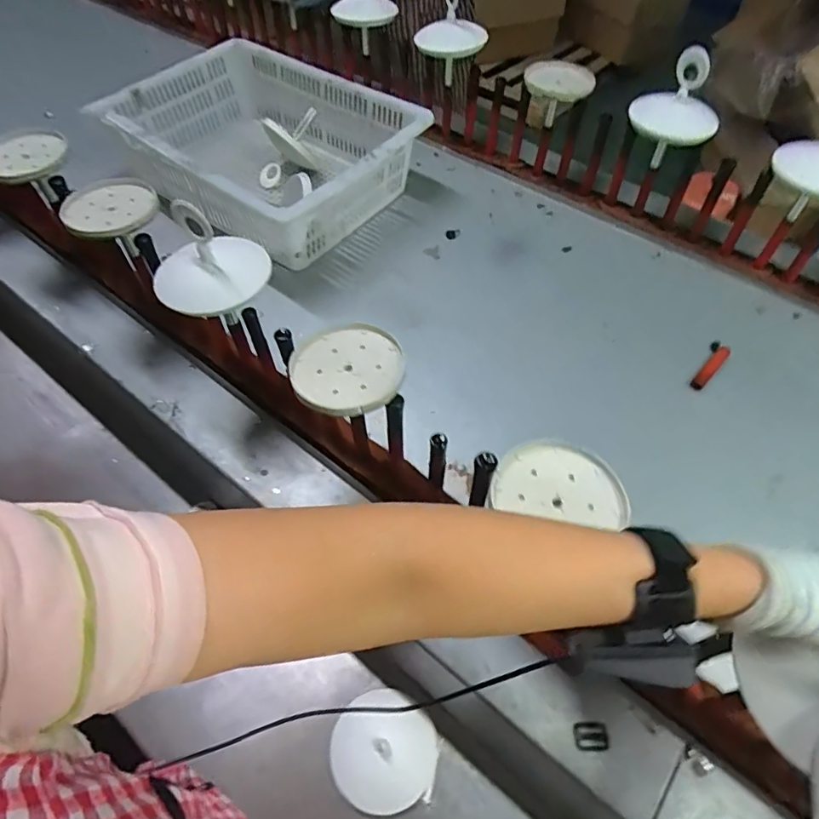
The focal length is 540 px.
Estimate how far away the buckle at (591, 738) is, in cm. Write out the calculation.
Endpoints: (573, 736), (609, 736)
Real span ≈ 3.4 cm
Apparent span = 609 - 573 = 36 px
Depth = focal length · real span / apparent span = 540 · 3.4 / 36 = 51.0 cm
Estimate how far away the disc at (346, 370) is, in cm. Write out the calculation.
Endpoints: (287, 368), (405, 368)
Real span ≈ 11.5 cm
Apparent span = 405 - 287 = 118 px
Depth = focal length · real span / apparent span = 540 · 11.5 / 118 = 52.6 cm
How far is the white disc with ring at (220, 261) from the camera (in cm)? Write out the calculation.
Endpoints: (169, 206), (272, 268)
Real span ≈ 12.8 cm
Apparent span = √((272 - 169)² + (268 - 206)²) = 120 px
Depth = focal length · real span / apparent span = 540 · 12.8 / 120 = 57.6 cm
